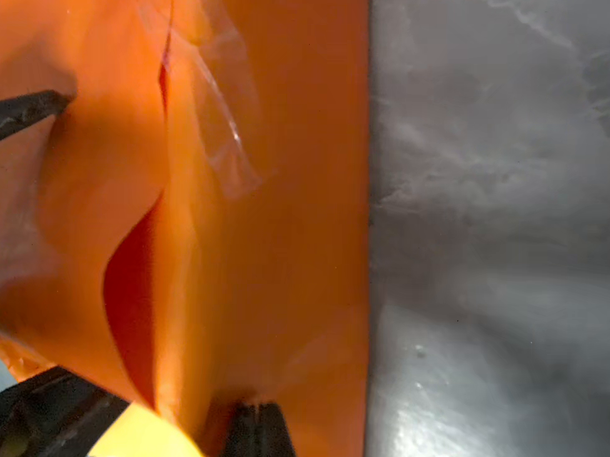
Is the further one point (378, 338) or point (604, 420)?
point (378, 338)

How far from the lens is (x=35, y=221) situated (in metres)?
0.112

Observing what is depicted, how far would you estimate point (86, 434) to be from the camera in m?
0.116

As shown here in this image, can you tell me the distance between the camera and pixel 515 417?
0.393ft

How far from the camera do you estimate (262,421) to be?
0.094 metres

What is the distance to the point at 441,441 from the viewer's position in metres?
0.130

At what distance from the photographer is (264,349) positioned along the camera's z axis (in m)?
0.097

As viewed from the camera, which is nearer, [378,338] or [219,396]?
[219,396]

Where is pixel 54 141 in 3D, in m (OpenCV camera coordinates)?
(-0.072, -0.023, 0.111)

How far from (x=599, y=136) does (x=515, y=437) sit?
0.242 feet

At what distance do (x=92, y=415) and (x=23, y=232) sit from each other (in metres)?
0.053

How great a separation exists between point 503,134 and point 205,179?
82 millimetres

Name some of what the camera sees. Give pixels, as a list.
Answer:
- clear tape (211,84)

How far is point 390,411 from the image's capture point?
0.138 meters

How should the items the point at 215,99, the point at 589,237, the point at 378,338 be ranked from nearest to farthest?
the point at 215,99 < the point at 589,237 < the point at 378,338

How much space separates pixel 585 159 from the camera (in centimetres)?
10.9

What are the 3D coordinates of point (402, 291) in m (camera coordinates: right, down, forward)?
(0.029, 0.017, 0.135)
